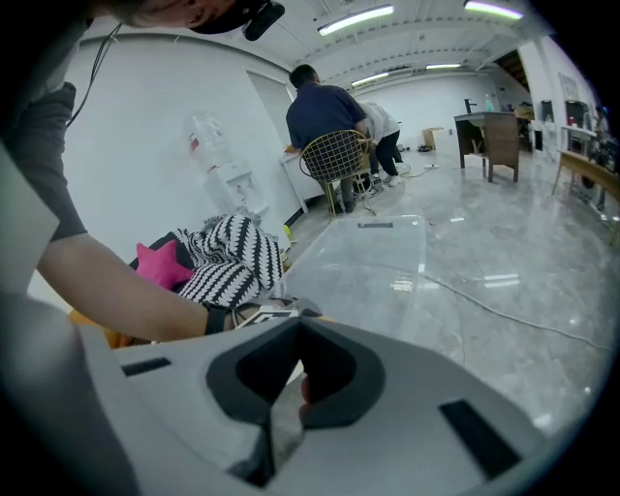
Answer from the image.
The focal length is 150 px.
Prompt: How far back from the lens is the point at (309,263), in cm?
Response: 63.8

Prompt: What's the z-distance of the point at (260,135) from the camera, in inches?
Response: 56.6

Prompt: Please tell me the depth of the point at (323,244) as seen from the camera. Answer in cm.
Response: 70.7

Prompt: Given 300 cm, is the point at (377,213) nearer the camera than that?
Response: yep

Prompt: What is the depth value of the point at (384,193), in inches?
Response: 61.8

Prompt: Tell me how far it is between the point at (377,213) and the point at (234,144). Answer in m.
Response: 1.496

